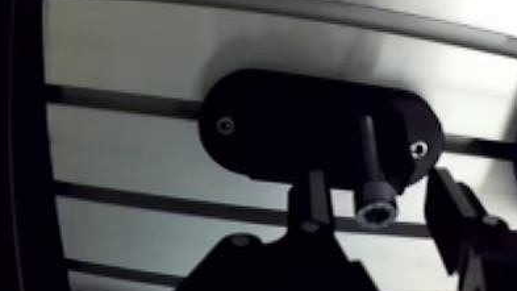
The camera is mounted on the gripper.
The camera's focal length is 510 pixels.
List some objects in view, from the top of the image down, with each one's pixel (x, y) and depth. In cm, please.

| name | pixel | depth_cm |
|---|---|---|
| metal hex bolt | [225, 125] | 20.4 |
| black oval plate | [266, 125] | 20.4 |
| metal hex bolt | [418, 149] | 21.3 |

